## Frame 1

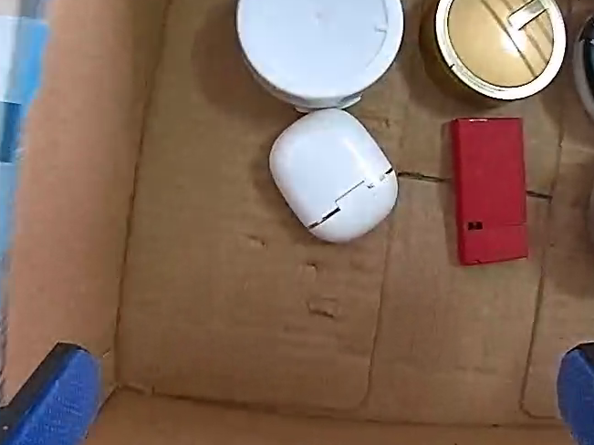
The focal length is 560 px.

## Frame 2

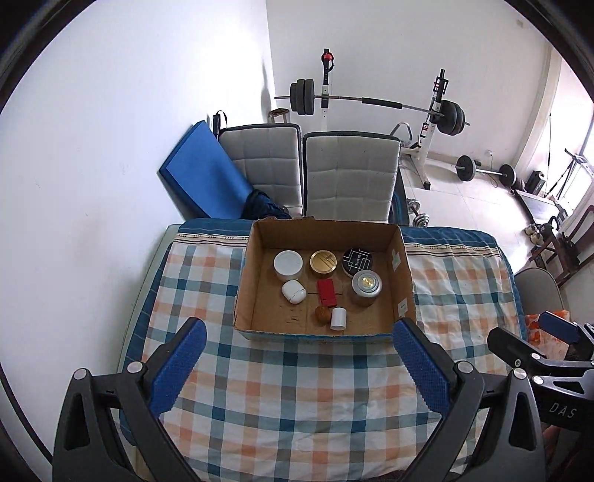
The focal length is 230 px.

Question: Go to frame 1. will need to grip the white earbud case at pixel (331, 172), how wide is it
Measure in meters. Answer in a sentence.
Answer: To grasp the white earbud case at pixel (331, 172), the gripper must open about 0.044 m.

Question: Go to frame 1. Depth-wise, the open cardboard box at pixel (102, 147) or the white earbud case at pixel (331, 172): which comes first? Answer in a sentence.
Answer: Weighing the open cardboard box at pixel (102, 147) against the white earbud case at pixel (331, 172) for camera distance, the nearer is the open cardboard box.

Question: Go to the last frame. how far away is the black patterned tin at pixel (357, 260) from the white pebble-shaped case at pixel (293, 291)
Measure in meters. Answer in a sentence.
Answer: The 3D distance between the white pebble-shaped case at pixel (293, 291) and the black patterned tin at pixel (357, 260) comes to 0.161 m.

